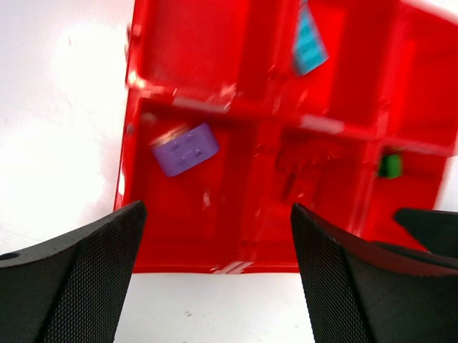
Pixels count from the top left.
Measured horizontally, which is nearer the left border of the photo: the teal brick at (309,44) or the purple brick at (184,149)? The purple brick.
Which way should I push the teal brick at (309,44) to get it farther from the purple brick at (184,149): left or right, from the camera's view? Right.
